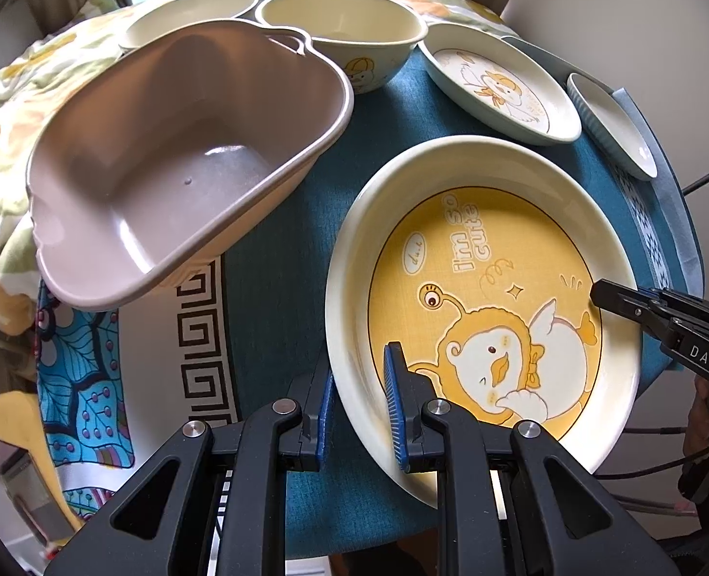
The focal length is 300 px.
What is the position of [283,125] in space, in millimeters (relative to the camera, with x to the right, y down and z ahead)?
(-37, -84, 136)

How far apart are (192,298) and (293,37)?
0.143 metres

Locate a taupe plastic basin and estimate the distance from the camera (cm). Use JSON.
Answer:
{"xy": [183, 171], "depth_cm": 14.2}

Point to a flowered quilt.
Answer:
(17, 104)

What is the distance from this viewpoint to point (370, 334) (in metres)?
0.131

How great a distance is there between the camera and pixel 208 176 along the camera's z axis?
0.144 meters

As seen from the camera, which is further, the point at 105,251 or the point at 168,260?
the point at 105,251

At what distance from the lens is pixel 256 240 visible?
0.467 ft

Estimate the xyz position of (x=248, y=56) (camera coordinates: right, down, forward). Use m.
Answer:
(-0.061, -0.128, 0.122)

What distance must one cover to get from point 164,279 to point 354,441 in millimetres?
102

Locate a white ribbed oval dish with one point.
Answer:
(613, 122)

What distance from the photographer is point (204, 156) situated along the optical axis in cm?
14.7

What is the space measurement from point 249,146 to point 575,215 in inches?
8.25

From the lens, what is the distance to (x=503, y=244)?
154 mm

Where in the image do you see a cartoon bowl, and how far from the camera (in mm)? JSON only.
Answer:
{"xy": [347, 30], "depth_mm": 171}

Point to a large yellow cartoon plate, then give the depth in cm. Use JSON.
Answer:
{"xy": [487, 288], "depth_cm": 14.6}

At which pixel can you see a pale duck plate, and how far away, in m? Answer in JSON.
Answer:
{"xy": [502, 89], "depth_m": 0.214}

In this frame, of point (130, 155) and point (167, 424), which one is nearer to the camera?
point (167, 424)

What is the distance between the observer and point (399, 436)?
7.6 cm

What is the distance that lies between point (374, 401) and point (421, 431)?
3.6 centimetres

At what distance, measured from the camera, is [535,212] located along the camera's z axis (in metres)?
0.164

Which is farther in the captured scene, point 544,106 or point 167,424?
point 544,106

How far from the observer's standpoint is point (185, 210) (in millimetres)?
137
